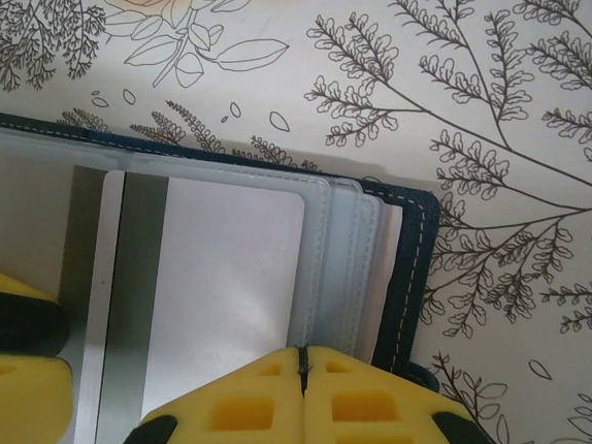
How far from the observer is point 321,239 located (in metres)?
0.095

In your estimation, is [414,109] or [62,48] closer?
[414,109]

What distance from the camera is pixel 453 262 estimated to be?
9.7 centimetres

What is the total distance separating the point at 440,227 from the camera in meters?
0.097

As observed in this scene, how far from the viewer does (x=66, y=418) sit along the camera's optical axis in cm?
8.7

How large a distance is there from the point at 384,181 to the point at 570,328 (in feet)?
0.177

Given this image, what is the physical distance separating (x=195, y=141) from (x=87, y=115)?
1.51 inches

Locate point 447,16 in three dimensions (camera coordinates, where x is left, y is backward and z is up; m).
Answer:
(-0.037, -0.096, 0.050)

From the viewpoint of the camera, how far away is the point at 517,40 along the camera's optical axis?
0.092 metres

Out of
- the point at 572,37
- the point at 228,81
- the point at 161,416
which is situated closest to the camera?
the point at 161,416

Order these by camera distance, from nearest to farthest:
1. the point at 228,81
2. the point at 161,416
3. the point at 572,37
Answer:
1. the point at 161,416
2. the point at 572,37
3. the point at 228,81

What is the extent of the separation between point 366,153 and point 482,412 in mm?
68

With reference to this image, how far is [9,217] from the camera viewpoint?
12.0cm

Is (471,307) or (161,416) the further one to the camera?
(471,307)

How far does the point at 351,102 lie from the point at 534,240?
55 millimetres

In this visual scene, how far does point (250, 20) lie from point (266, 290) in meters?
0.073

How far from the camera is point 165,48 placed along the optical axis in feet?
0.379

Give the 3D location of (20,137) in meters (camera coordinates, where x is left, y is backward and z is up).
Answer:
(0.083, -0.120, 0.025)

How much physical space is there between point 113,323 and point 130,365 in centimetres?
1.2

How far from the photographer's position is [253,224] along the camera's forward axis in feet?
0.321

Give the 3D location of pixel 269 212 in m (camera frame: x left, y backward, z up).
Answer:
(0.006, -0.097, 0.002)

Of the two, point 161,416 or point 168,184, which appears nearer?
point 161,416

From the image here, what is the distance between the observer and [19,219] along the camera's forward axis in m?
0.119
